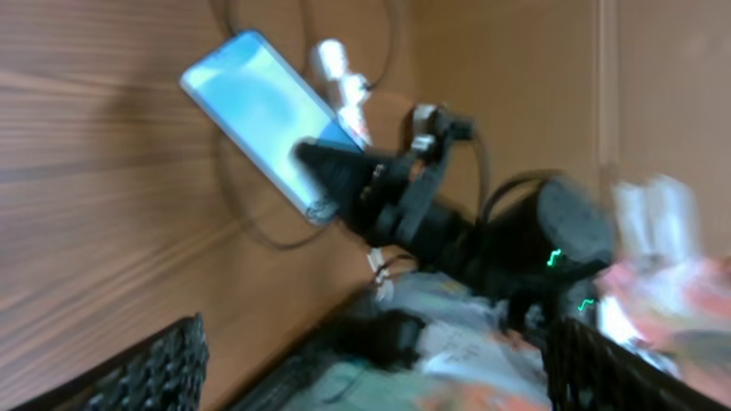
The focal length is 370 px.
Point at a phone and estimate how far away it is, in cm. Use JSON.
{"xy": [242, 83], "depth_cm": 28.7}
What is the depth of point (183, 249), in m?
0.393
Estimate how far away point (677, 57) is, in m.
0.750
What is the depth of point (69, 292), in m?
0.302
